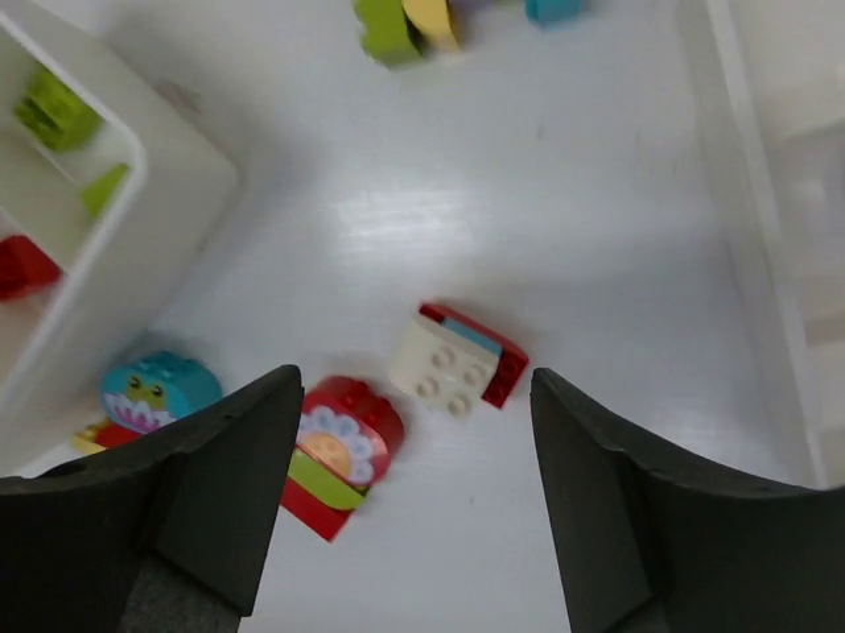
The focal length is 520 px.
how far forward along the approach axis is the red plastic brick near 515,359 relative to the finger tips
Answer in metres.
0.07 m

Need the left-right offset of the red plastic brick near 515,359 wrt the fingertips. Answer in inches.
2 in to the right

